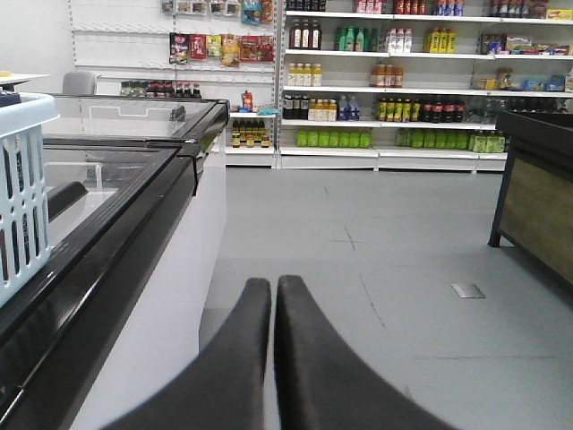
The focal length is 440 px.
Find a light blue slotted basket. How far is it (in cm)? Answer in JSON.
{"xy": [22, 193], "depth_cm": 35.9}
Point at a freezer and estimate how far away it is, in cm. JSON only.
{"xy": [107, 224], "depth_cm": 53.3}
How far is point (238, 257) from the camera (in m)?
2.328
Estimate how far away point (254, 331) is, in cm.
8.4
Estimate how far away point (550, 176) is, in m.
2.053
